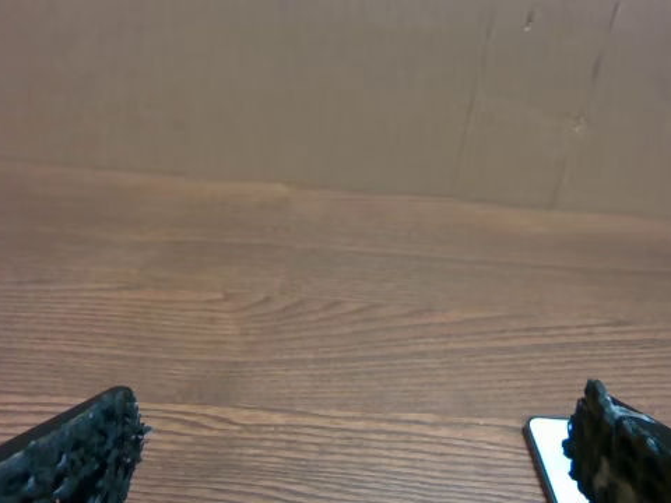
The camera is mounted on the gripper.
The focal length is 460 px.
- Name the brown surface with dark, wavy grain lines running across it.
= A wooden tabletop
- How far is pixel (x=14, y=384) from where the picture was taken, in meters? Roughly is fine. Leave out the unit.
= 0.31
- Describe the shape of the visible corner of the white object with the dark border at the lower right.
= The visible corner is slightly rounded, where two straight edges meet.
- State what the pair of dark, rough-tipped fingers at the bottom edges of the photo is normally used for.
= They are normally used for gripping and holding objects.
